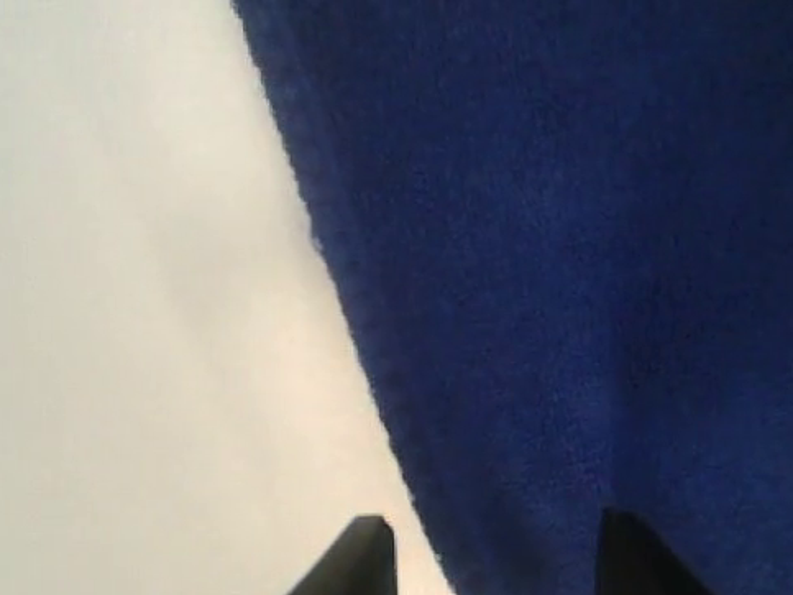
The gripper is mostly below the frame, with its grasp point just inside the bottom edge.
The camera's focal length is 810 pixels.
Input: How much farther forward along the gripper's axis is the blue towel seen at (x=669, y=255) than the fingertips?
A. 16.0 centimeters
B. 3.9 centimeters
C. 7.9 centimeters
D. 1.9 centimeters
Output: D.
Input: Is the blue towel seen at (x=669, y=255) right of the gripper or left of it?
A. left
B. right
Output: B.
